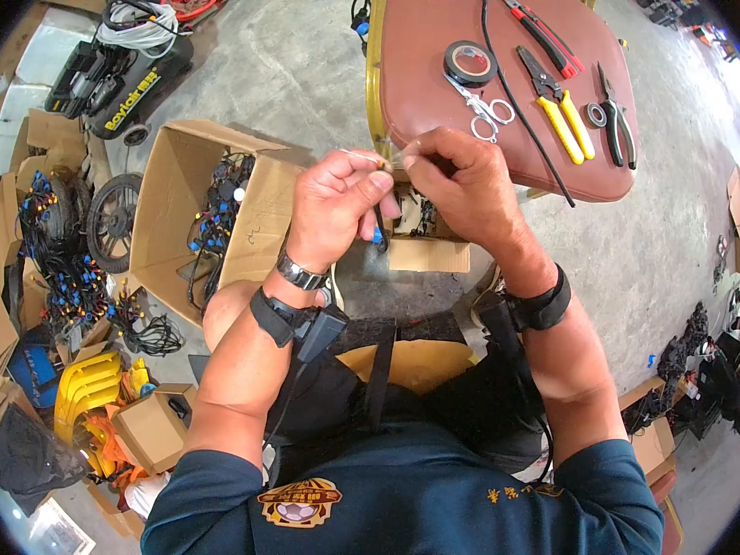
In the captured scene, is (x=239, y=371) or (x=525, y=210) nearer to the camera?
(x=239, y=371)

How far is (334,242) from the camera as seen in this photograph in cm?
24.6

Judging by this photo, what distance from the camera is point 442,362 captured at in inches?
19.88

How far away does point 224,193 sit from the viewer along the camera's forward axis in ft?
2.299

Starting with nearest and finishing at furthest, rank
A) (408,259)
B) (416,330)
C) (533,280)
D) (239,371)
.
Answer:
(533,280), (239,371), (408,259), (416,330)

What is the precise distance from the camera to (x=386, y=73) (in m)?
0.269

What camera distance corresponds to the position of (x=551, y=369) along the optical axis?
24.4cm

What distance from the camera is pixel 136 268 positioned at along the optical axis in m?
0.574

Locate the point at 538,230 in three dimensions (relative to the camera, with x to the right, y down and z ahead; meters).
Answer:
(0.478, -0.136, 0.699)

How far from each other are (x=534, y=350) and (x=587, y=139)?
262 mm

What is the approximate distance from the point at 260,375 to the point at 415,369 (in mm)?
313

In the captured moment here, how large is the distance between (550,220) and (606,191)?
1.573 feet

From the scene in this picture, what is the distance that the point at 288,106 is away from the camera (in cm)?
69.4

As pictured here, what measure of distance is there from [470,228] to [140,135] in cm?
120.1

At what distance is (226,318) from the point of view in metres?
0.327

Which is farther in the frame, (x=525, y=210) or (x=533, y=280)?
(x=525, y=210)

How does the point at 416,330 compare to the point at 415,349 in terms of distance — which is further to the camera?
the point at 416,330

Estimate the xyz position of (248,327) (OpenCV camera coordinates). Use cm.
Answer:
(-12.8, 5.2, 27.6)

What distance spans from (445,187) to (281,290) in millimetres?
177

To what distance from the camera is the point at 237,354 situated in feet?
0.888

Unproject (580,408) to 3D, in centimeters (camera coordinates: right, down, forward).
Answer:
(22.5, 13.8, 21.7)

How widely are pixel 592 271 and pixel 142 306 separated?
1738 mm

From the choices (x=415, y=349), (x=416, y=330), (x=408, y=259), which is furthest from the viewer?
(x=416, y=330)
